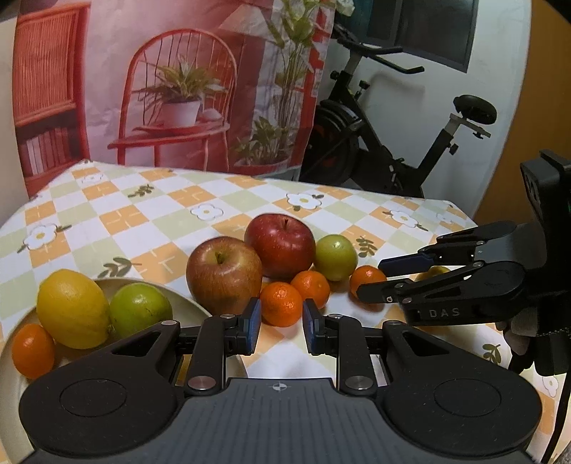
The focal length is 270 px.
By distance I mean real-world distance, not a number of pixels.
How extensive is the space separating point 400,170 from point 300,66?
0.680 meters

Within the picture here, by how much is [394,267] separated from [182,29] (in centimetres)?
87.6

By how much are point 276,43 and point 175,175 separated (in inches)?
32.79

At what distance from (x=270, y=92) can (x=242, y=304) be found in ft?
3.510

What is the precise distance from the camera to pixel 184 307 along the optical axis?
0.200 meters

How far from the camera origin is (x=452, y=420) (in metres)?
0.042

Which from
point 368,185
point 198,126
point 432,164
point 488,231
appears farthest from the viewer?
point 368,185

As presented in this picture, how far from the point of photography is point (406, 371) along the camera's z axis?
0.065 meters

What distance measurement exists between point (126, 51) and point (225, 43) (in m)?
0.363

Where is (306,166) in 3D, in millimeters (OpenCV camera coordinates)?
(154, -448, 1544)

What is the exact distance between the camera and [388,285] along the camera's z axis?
0.701ft

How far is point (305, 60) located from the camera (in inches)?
41.02

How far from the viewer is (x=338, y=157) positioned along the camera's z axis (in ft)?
4.589

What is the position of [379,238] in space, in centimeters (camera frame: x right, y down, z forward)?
(15.0, -0.4, 38.4)

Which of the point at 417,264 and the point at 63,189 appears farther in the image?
the point at 63,189

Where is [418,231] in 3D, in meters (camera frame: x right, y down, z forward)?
(0.245, -0.019, 0.429)

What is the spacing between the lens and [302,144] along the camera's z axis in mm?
1363

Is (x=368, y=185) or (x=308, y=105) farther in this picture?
(x=368, y=185)

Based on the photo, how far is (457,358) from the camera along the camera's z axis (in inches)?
2.54

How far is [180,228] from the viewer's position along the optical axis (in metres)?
0.323

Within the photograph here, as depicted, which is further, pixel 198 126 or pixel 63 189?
pixel 198 126

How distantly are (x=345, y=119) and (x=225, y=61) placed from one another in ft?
2.391

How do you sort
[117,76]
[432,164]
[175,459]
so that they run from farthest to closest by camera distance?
1. [432,164]
2. [117,76]
3. [175,459]
